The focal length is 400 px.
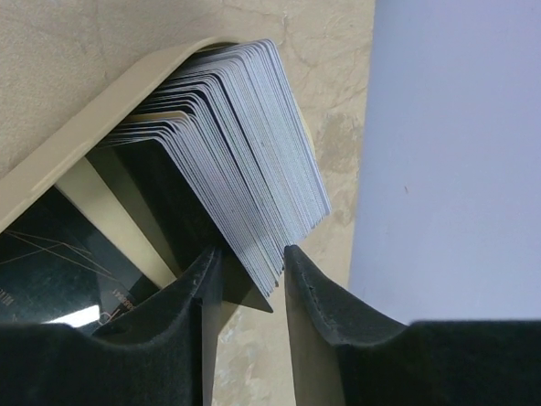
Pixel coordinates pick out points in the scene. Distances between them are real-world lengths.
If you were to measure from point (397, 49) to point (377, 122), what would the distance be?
59 millimetres

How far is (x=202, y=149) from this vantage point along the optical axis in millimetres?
136

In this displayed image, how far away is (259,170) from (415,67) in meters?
0.216

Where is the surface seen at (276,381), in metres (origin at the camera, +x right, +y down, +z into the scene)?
(0.004, 0.132, 0.289)

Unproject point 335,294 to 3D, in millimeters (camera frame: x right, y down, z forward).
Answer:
(16, 22, 95)

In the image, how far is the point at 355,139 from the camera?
11.99 inches

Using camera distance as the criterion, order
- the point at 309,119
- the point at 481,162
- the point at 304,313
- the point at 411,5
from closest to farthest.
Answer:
the point at 304,313, the point at 309,119, the point at 481,162, the point at 411,5

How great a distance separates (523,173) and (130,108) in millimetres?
253

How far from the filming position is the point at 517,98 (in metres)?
0.268

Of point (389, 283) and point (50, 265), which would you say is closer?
point (50, 265)

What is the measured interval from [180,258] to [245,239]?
4.1 centimetres

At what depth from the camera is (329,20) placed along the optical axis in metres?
0.259

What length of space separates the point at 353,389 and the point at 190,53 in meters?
0.136

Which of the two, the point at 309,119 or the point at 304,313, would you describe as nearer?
the point at 304,313

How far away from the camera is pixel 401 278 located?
0.334 m

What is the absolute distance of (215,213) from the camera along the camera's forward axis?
143mm

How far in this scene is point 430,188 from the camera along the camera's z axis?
1.020ft

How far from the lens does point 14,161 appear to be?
0.472 feet

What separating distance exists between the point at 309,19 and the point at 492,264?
208 millimetres

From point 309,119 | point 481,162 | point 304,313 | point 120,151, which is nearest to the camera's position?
point 304,313

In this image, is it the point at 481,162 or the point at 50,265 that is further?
the point at 481,162

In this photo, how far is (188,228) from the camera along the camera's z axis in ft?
0.512

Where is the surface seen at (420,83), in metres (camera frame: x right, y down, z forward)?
(0.115, -0.092, 0.310)
